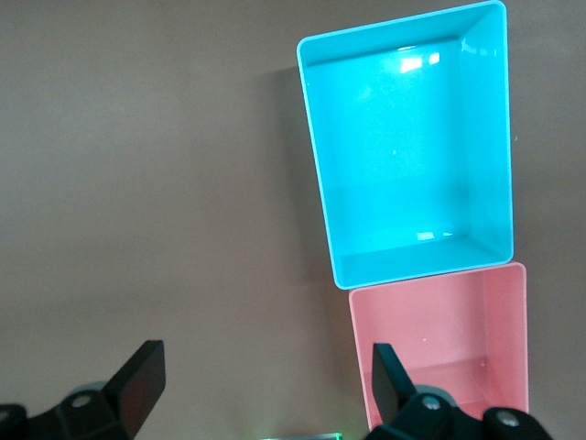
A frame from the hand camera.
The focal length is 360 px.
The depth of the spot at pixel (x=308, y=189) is 547 mm.
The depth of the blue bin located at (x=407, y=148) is 529 mm.
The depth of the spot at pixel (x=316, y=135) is 526 mm.
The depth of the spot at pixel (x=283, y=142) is 531 mm.
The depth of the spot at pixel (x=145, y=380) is 130 mm.
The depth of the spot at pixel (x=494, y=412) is 100 mm.
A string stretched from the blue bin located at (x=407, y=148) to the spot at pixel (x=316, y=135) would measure 138 mm.
